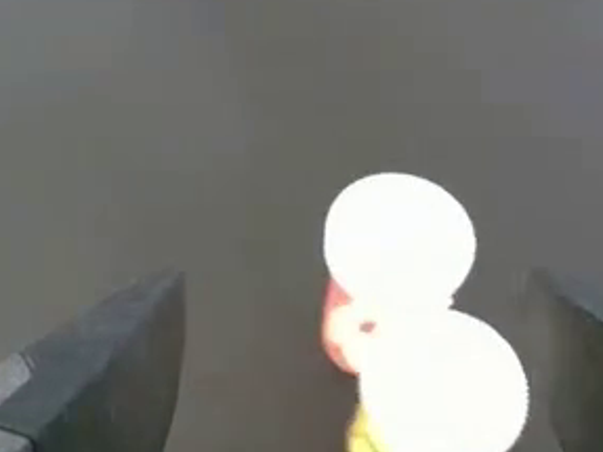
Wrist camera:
Find out if the surface at (351,141) is farther than 520 millimetres from the camera
(A) Yes
(B) No
-> (B)
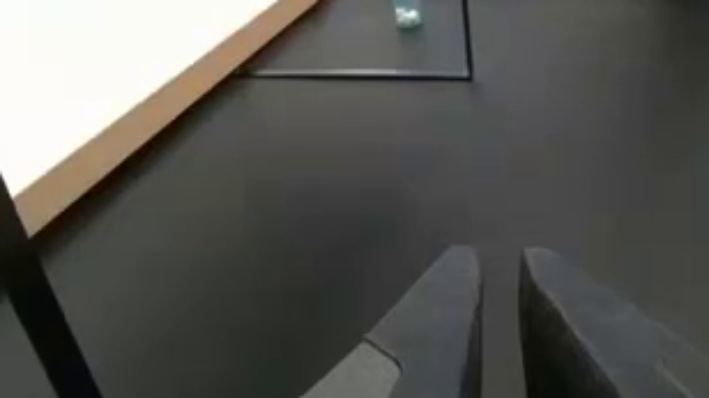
Find out if the surface at (247,31) is farther than 100 millimetres from the camera
(A) No
(B) Yes
-> (B)
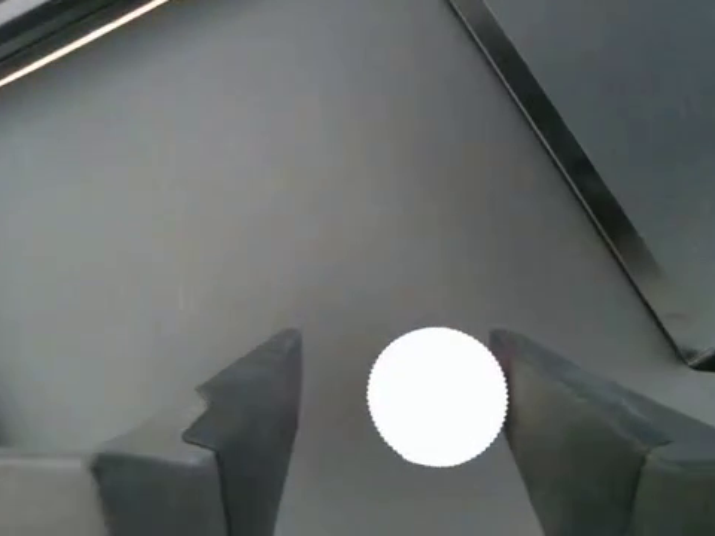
Find out if the surface at (490,367) is farther than 200 millimetres from the camera
(A) No
(B) Yes
-> (A)
